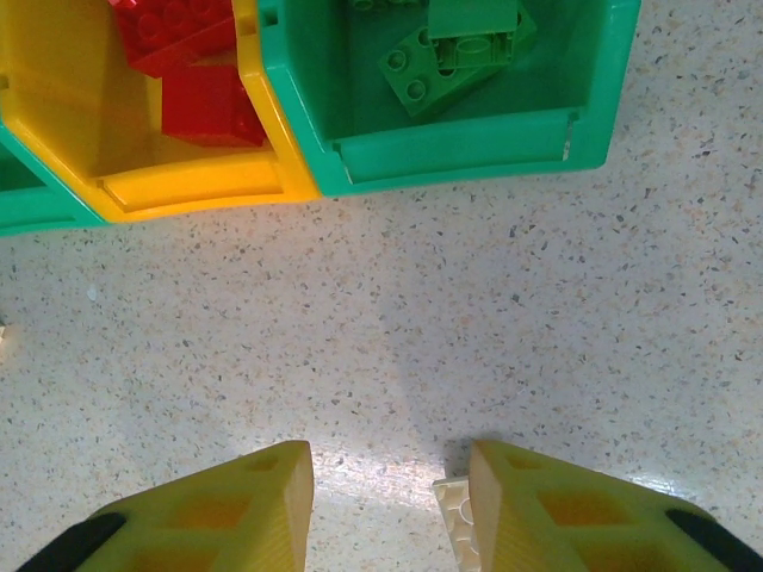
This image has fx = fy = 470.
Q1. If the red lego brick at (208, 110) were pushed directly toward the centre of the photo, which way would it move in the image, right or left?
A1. right

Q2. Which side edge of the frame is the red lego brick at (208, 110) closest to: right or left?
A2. left

